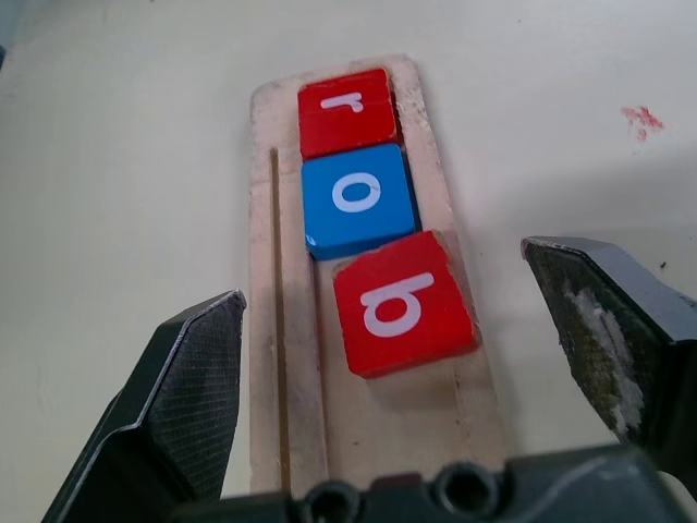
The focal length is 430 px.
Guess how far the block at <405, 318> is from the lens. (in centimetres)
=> 10.0 centimetres
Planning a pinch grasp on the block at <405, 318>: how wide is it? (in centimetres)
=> 2.9 centimetres
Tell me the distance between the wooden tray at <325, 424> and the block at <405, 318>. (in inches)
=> 1.2 inches
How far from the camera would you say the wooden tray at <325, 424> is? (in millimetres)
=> 100 millimetres
